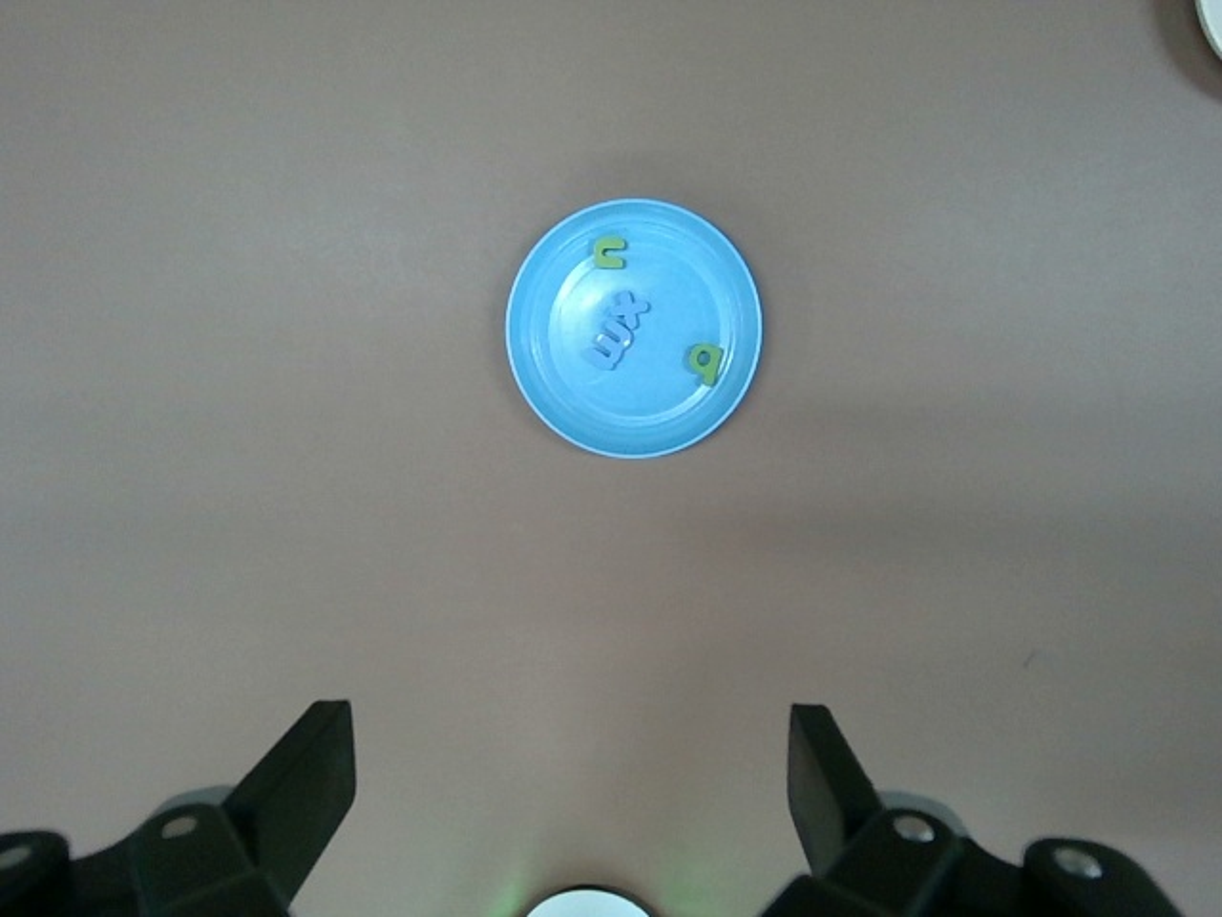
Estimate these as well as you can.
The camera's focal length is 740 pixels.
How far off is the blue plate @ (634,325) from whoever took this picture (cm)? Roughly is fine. Approximately 59 cm.
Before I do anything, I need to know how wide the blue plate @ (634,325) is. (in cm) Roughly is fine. Just about 20 cm.
